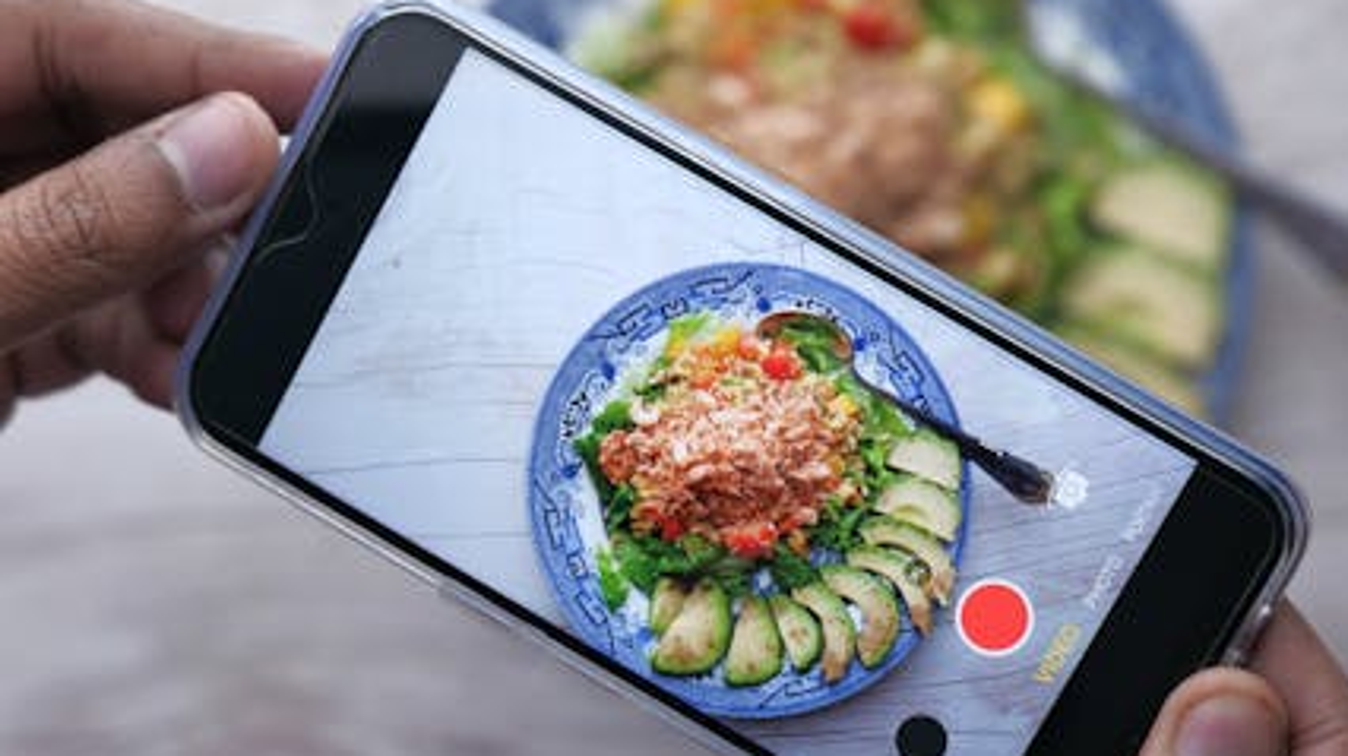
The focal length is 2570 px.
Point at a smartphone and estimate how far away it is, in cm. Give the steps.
Pixel: (732, 447)
Opposite edges: (276, 191), (1159, 703)
Size in pixels = sqrt((1159 - 276)^2 + (703 - 191)^2) = 1021 px
Physical size: about 14.3 cm
Distance = focal length * physical size / size in pixels = 2570 * 14.3 / 1021 = 36.0 cm
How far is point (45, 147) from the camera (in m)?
0.414
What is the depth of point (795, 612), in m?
0.359
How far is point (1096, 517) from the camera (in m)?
0.362
